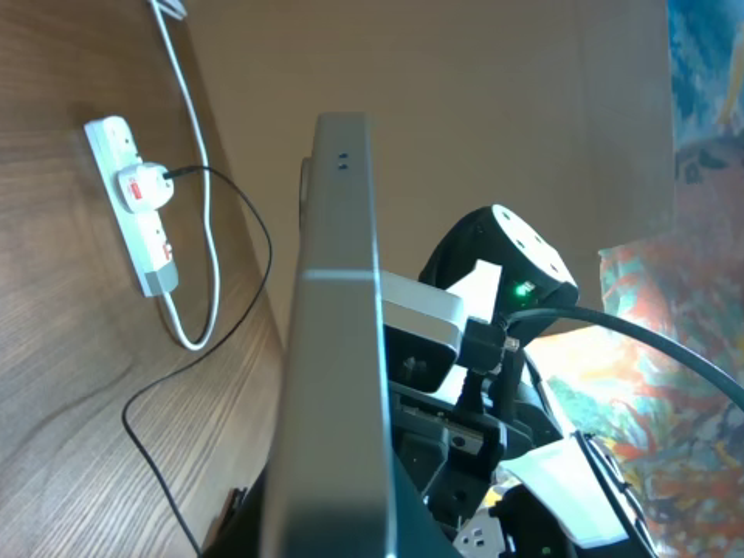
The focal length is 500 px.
Measured side to side, is the plug at x=144, y=186 larger than 10 centimeters? (yes/no) No
